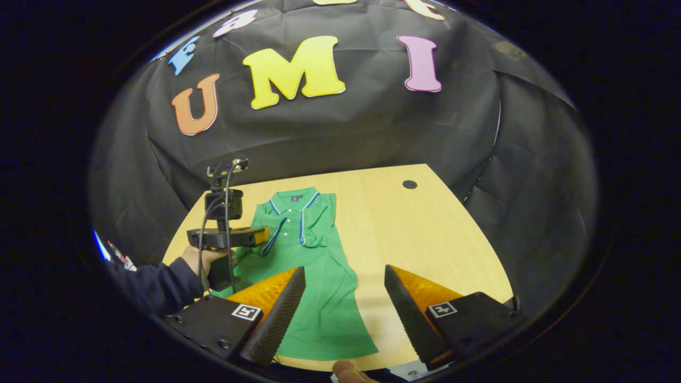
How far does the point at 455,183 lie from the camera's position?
2.508 feet

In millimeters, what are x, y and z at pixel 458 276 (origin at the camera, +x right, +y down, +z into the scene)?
(265, 208, 276)

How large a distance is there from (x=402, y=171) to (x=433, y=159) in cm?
18.1

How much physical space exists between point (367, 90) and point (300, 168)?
44.0 cm

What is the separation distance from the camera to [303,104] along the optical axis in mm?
505

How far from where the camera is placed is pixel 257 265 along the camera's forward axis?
0.361 metres

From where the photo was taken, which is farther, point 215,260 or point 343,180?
point 343,180

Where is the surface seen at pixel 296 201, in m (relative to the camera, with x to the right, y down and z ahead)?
(-0.158, 0.022, 0.579)

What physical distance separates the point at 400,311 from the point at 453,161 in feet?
2.722

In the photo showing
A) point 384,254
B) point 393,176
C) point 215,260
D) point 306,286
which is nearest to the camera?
point 215,260

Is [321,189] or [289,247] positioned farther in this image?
[321,189]

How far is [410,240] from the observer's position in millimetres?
392

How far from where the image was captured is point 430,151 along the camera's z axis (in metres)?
0.659

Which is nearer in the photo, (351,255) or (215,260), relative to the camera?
(215,260)

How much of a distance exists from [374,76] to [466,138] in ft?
1.724

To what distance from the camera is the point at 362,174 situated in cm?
68.6

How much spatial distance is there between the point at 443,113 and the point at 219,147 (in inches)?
37.39

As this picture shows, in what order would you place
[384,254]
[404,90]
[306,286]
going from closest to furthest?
[306,286]
[384,254]
[404,90]

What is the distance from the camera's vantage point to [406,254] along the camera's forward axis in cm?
36.0

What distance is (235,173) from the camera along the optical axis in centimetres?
67.0

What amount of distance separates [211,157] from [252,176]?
9.33 inches

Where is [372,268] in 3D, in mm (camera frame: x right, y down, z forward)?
(68, 184, 343)

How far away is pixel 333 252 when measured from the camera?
38.8 cm
